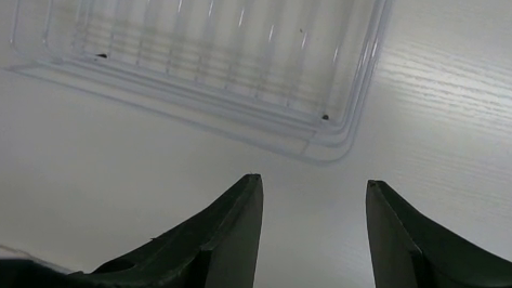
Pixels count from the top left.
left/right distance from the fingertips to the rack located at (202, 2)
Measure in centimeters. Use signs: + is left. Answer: 10.5
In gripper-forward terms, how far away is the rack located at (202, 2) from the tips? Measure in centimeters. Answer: 27.4
